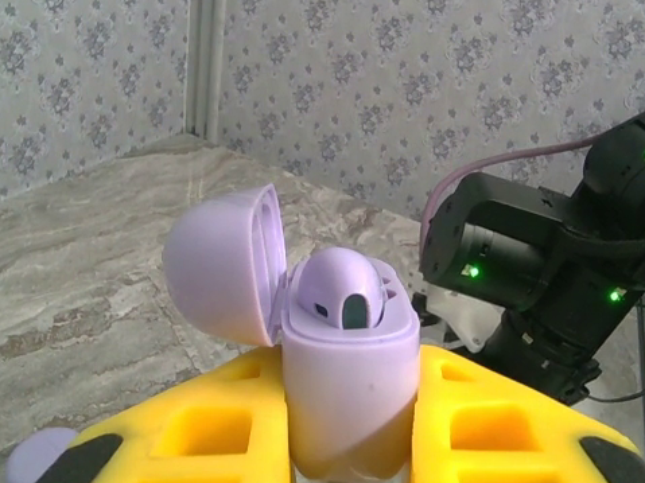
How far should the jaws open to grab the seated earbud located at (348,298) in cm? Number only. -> 1.2
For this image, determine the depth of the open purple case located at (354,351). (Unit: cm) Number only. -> 6.8
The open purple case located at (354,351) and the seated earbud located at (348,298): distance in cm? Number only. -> 0.7
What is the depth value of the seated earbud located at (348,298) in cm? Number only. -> 7.1
